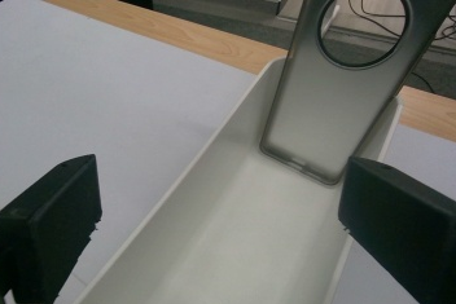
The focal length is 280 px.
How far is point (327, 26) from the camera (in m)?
1.51
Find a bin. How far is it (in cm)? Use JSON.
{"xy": [179, 194], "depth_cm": 17.8}
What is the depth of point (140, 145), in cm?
30.6
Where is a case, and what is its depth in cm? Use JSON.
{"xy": [336, 109], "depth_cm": 22.2}
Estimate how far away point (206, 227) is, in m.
0.24
